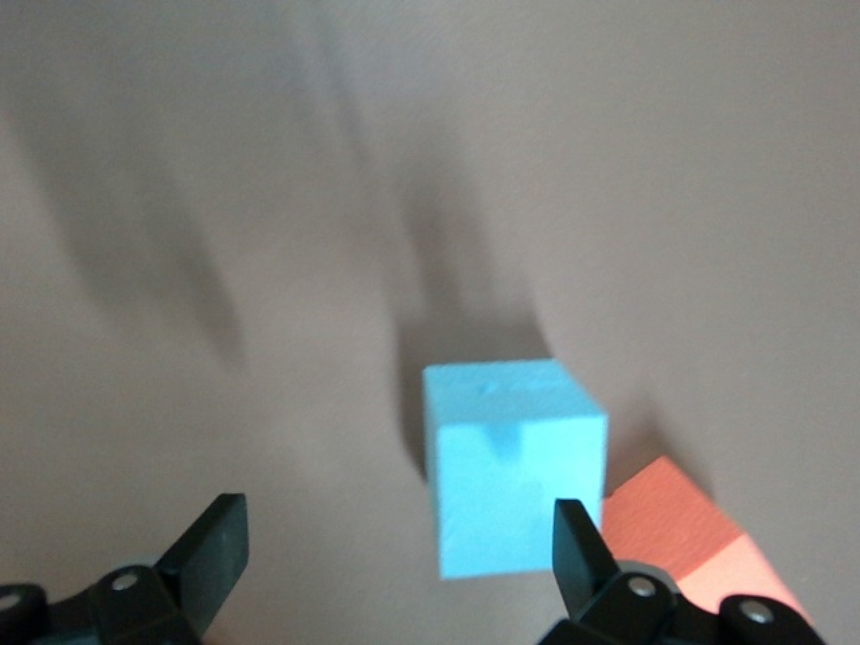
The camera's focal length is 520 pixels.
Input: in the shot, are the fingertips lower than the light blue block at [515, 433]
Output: yep
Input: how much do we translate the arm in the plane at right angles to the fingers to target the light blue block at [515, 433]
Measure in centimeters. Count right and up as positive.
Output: (3.8, 2.6)
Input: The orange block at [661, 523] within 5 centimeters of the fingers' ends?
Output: nope
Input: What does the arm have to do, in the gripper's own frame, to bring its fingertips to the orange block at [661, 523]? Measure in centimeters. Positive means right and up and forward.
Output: (10.8, -2.7, 5.7)
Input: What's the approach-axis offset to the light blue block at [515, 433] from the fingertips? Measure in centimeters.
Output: 1.3
